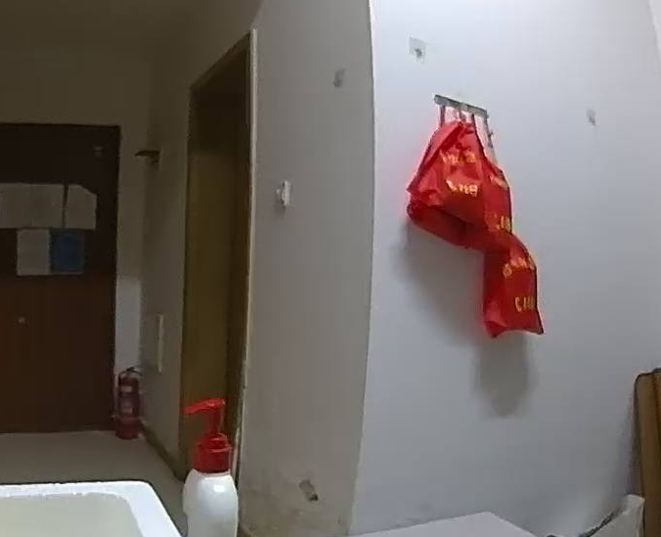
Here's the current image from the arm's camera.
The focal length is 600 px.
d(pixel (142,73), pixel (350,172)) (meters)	2.74
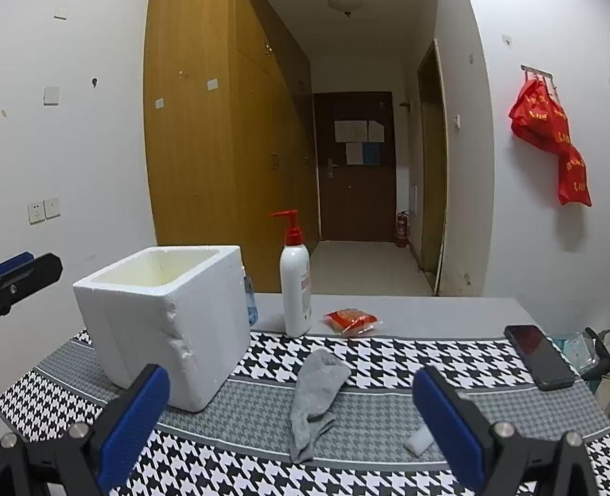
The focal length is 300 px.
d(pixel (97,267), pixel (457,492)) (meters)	1.56
